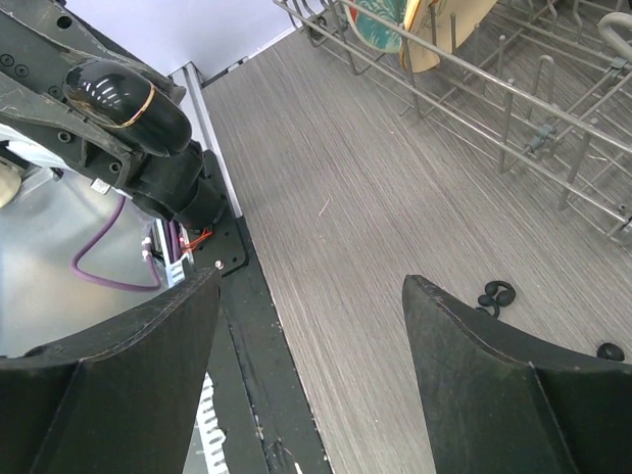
the surface at (556, 318) or the surface at (5, 284) in front: the surface at (556, 318)
the surface at (100, 177) or the surface at (500, 407) in front: the surface at (500, 407)
the surface at (143, 103) or the surface at (562, 266) in front: the surface at (143, 103)
camera depth of the surface at (531, 457): 6.7 cm
distance the surface at (500, 407) to the surface at (562, 266): 35.4 cm
estimated 3D distance, the surface at (100, 177) to the surface at (143, 103): 10.6 cm
d(the surface at (5, 284), the surface at (556, 318)): 77.5 cm
